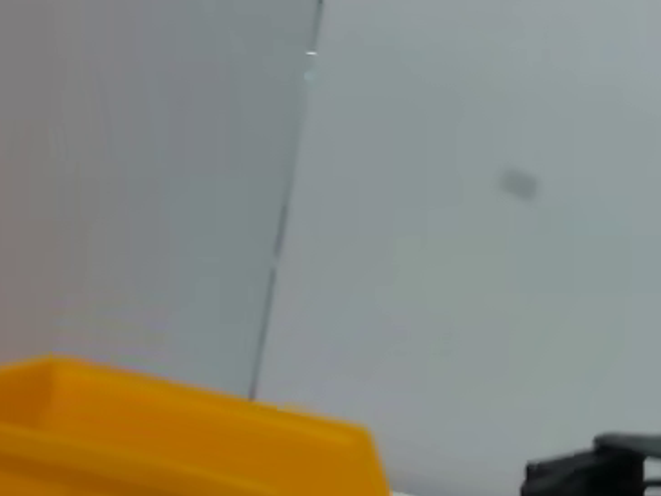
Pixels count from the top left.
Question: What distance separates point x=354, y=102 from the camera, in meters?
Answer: 0.928 meters

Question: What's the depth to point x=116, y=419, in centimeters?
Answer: 58.6 centimeters

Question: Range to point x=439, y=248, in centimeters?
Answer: 90.4 centimeters

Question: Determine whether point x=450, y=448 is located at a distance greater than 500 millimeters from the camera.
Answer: yes

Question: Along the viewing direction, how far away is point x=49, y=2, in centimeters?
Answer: 63.0 centimeters

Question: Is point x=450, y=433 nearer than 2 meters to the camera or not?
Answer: yes

